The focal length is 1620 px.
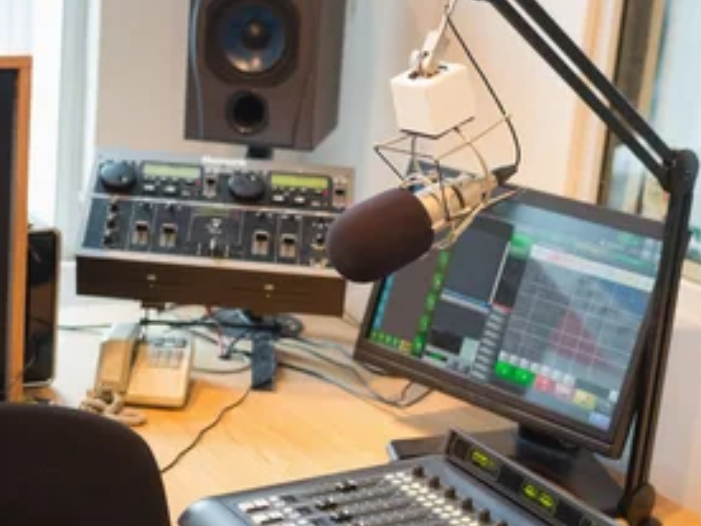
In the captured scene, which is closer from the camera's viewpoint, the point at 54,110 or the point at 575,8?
the point at 575,8

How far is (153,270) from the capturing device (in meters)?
2.45

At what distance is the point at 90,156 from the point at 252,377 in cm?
77

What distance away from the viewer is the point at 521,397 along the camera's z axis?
7.27 ft

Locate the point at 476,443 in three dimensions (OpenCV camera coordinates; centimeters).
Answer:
(16, 23, 208)

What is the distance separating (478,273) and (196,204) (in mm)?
492

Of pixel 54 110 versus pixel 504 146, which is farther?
pixel 54 110

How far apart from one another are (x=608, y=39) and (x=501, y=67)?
0.24 meters

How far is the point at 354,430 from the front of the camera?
237cm

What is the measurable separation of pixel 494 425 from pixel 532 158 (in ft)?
1.39

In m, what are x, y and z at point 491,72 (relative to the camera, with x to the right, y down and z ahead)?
(0.23, -0.31, 2.62)

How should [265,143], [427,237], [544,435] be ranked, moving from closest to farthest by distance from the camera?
1. [427,237]
2. [544,435]
3. [265,143]

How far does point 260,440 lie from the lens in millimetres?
2310

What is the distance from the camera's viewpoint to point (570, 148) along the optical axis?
8.01ft

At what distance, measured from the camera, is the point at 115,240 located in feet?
8.09

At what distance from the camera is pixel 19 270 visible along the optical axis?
7.52ft

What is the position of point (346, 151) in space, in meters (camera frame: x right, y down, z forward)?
(-0.01, -0.21, 3.00)

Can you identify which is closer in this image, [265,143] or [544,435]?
[544,435]

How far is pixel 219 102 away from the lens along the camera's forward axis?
271cm

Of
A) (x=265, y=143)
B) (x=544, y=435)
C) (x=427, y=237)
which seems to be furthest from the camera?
(x=265, y=143)

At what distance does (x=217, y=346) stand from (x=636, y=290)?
33.0 inches

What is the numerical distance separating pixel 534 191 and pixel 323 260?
0.39 m

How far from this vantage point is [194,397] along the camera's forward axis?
2454 millimetres
